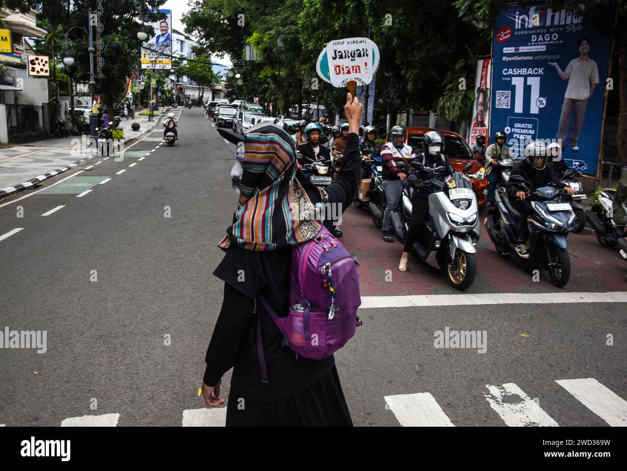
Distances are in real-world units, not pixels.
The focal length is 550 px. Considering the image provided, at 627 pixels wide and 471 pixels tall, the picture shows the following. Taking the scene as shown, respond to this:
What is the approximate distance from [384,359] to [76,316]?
117 inches

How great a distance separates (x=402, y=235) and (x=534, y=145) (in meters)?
2.13

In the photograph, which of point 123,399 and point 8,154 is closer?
point 123,399

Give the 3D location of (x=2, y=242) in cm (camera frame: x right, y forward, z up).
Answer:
(-463, 826, -10)

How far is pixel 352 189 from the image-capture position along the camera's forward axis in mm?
2745

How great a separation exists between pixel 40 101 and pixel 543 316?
2779cm

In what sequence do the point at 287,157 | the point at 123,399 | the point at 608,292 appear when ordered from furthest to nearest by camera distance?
the point at 608,292 > the point at 123,399 > the point at 287,157

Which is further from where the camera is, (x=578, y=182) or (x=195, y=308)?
(x=578, y=182)

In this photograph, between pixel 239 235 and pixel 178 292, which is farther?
pixel 178 292

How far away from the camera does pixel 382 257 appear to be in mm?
7985

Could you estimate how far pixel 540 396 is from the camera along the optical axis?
4.03m

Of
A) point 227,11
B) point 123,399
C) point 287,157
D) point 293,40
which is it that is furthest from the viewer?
point 227,11

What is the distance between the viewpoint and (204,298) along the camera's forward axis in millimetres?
5918

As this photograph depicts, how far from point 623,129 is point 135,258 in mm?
10382

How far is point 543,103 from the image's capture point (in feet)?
45.5

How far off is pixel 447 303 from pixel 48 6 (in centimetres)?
3025

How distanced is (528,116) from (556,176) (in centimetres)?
739

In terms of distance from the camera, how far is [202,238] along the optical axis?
28.5 feet

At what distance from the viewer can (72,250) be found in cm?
779

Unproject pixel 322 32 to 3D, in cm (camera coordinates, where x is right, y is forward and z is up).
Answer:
(38, 2291, 838)

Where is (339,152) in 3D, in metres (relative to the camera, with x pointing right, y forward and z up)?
(0.55, 11.89, 1.77)

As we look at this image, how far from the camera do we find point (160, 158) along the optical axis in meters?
21.1

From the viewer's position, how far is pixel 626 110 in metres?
11.8
